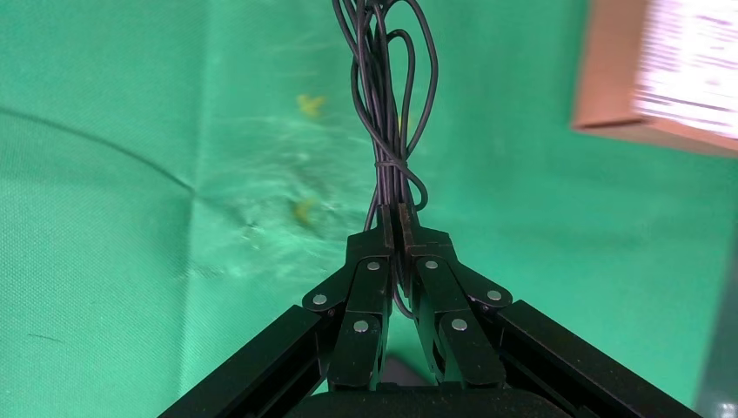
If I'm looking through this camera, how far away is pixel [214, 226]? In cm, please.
I'd estimate 21.2 centimetres.
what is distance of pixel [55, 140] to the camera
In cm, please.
18.3 centimetres.
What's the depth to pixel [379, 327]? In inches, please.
The depth is 3.5 inches.
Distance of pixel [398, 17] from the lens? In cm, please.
That's 22.5 centimetres.
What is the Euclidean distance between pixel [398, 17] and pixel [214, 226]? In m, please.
I get 0.162 metres.
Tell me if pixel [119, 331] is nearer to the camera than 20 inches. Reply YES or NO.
YES
